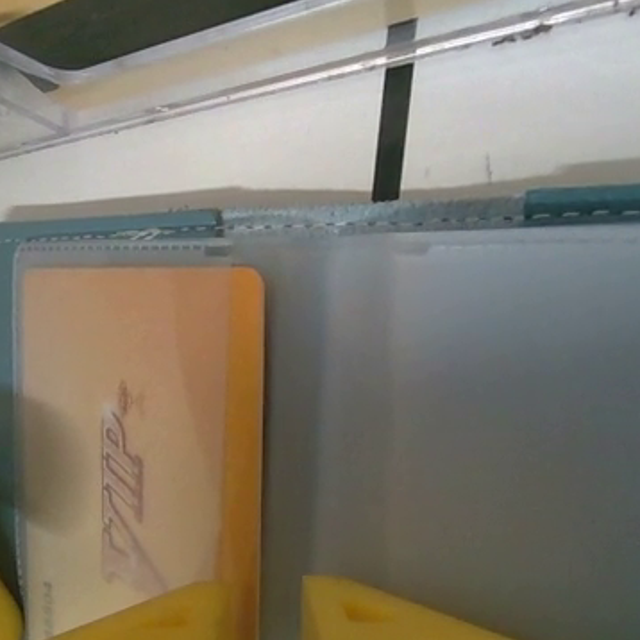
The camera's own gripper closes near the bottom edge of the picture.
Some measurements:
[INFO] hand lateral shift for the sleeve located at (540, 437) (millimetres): 28 to the right
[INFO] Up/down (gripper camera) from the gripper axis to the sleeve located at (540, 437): up
